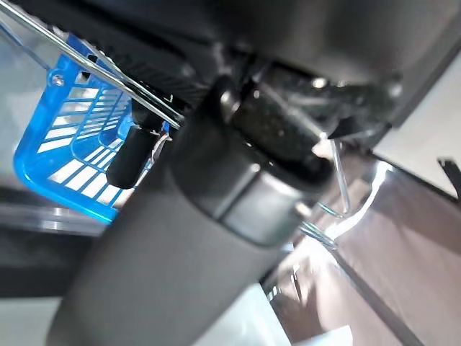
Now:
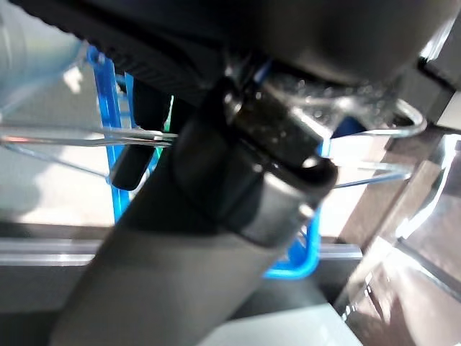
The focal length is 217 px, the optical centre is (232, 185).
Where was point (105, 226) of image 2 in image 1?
hidden
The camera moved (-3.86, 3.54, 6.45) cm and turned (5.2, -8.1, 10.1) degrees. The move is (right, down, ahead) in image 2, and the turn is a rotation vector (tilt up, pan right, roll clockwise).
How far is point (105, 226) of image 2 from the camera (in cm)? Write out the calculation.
Match in image 1: hidden, so can't triangulate
Depth ≈ 59.5 cm
